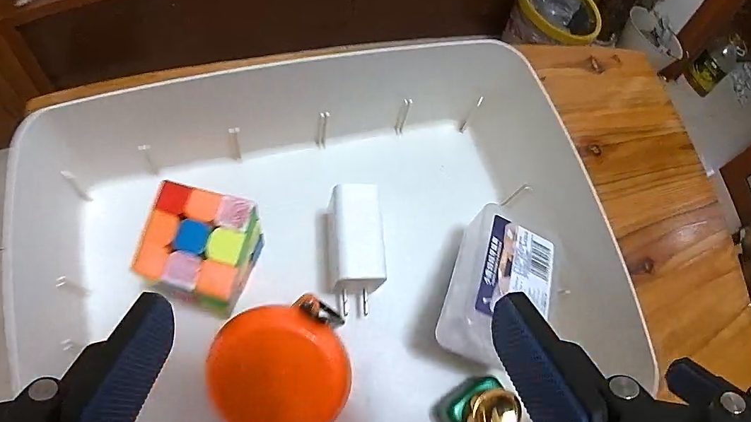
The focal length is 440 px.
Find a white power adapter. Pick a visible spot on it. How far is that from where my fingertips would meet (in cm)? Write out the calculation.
Where the fingertips would meet: at (327, 292), depth ~ 13.1 cm
White power adapter: at (356, 215), depth ~ 23.8 cm
Ahead = object depth - fingertip depth = 23.8 - 13.1 = 10.7 cm
Right of the fingertips ~ 1.6 cm
Down from the fingertips ~ -1.5 cm
Straight-line distance = sqrt(ahead**2 + right**2 + down**2) = sqrt(10.7**2 + 1.6**2 + (-1.5)**2) = 10.9 cm
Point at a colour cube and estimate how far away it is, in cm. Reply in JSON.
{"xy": [204, 241], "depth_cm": 21.3}
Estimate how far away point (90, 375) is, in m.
0.071
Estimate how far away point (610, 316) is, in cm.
20.3
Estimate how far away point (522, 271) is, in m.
0.219
